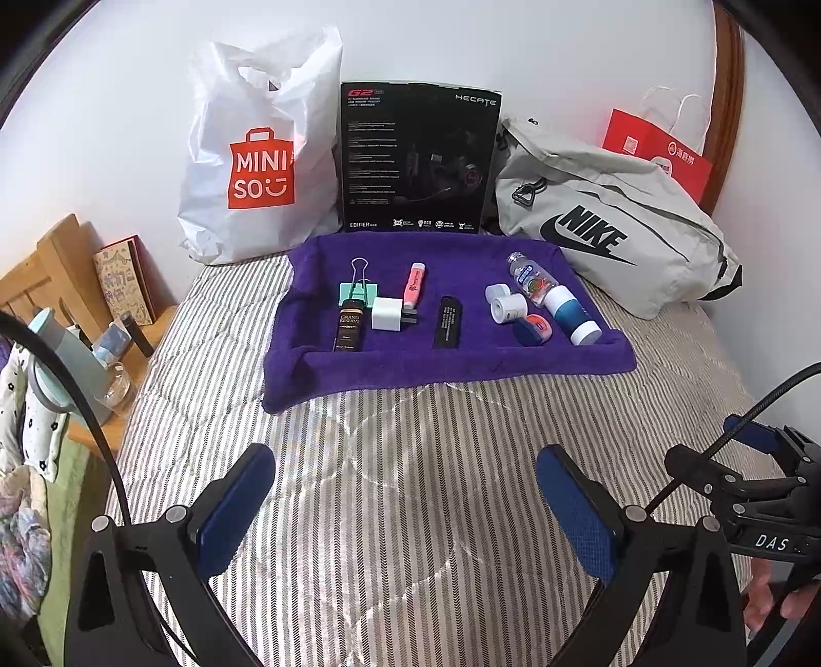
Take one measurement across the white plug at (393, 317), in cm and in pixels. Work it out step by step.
True size ≈ 3.1 cm
Edge pixels: (392, 330), (395, 298)
Apparent size = √((395 − 392)² + (330 − 298)²) = 32 px
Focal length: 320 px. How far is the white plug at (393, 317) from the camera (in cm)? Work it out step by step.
Depth = focal length × true size ÷ apparent size = 320 × 3.1 ÷ 32 = 31.0 cm
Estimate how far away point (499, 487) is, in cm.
22.3
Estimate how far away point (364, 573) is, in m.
0.177
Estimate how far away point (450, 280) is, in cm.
37.8
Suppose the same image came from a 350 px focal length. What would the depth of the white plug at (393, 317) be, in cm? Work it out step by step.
Depth = focal length × true size ÷ apparent size = 350 × 3.1 ÷ 32 = 33.9 cm
